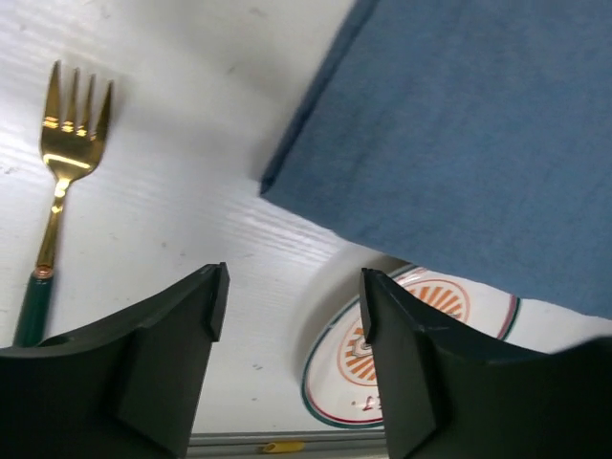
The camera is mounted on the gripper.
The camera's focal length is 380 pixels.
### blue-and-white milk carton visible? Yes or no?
No

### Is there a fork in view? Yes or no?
Yes

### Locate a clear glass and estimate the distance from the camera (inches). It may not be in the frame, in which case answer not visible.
not visible

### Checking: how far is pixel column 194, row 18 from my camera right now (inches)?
6.0

